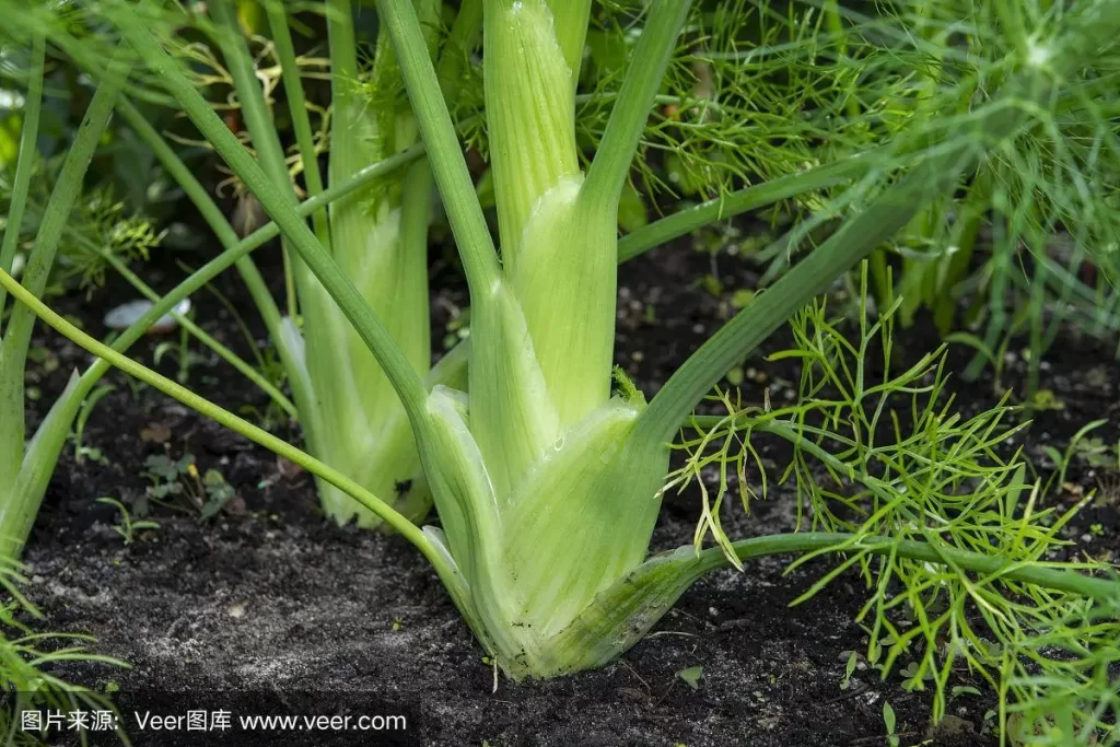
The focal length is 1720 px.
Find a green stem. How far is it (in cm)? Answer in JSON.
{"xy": [282, 218], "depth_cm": 59.5}
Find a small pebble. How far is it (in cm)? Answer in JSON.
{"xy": [138, 312], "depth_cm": 90.3}
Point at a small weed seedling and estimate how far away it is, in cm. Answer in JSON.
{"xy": [186, 485], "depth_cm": 75.8}
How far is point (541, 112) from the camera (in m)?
0.608
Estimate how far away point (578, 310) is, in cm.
60.2
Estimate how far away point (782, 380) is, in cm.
84.6
